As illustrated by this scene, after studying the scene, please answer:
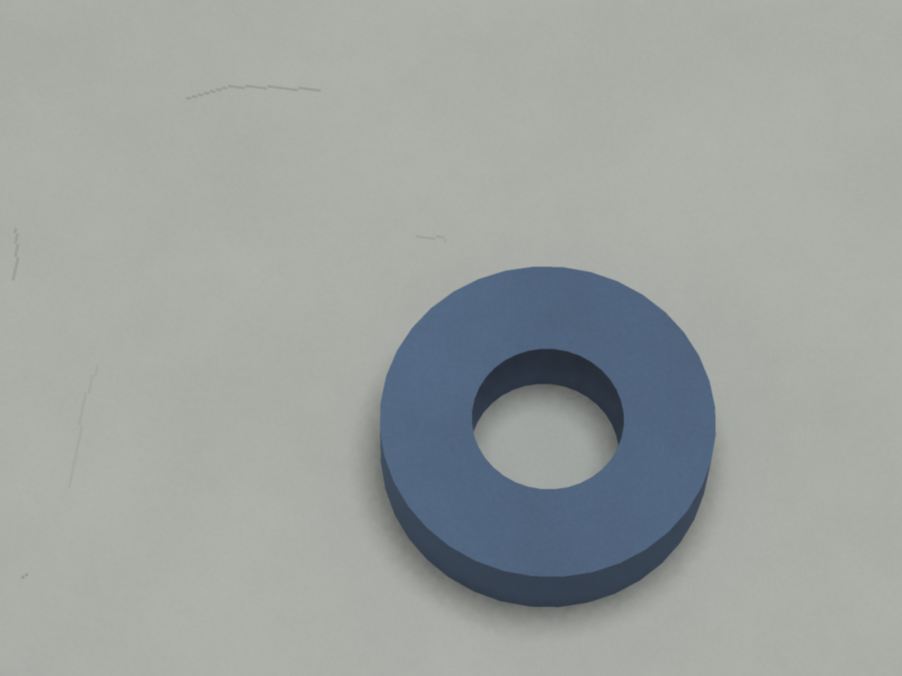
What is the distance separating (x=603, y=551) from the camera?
66.0 centimetres

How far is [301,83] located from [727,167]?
98 millimetres

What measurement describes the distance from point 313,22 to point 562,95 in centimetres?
6.0

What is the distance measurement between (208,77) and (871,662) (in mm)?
199

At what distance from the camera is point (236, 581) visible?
67.6cm

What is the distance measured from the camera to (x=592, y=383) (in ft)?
2.251

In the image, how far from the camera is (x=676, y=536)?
0.673 metres

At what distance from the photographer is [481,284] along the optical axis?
0.684 meters

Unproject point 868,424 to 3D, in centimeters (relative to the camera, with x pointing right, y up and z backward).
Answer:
(9.0, -1.9, -69.2)

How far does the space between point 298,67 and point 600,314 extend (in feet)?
0.323

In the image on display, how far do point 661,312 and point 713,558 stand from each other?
0.054 metres

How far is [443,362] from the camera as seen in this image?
0.677 metres

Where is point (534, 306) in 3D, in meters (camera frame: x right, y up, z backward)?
(0.018, 0.007, -0.682)

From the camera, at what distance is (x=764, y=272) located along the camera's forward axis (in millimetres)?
707

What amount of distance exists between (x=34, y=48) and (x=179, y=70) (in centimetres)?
3.4

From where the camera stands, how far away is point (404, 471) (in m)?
0.667

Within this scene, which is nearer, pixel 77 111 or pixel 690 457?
pixel 690 457

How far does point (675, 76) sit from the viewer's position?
72.7 cm

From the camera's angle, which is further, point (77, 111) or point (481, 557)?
point (77, 111)

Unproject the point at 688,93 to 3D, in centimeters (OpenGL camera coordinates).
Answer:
(5.4, 5.5, -72.5)
